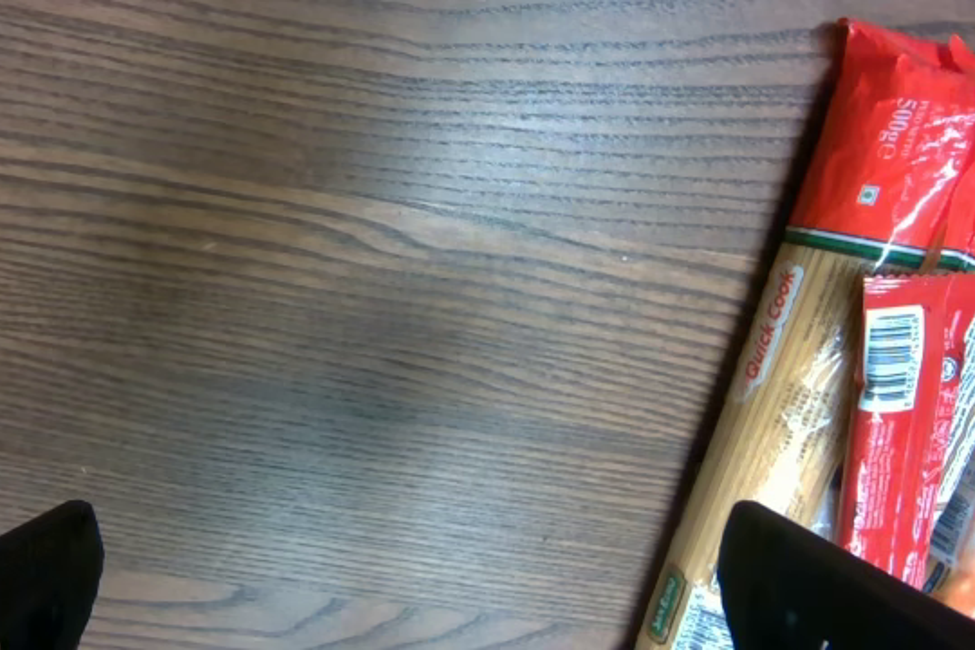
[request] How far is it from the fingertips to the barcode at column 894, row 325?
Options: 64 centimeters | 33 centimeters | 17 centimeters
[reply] 17 centimeters
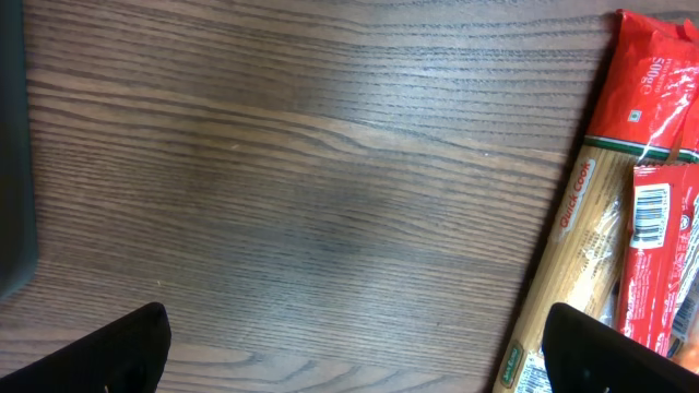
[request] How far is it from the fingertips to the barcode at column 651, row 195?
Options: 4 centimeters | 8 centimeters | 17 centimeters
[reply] 17 centimeters
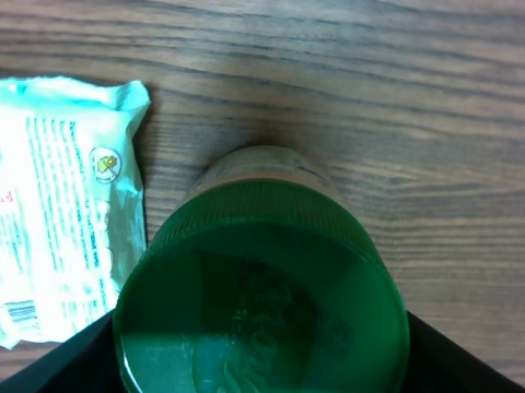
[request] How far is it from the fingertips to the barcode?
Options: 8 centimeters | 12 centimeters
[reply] 12 centimeters
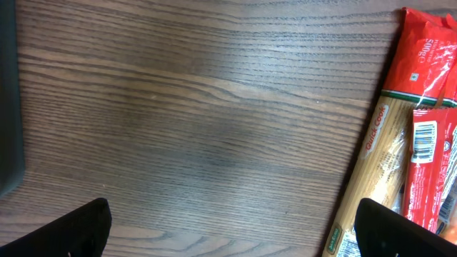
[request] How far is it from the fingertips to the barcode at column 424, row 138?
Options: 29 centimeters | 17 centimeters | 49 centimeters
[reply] 17 centimeters
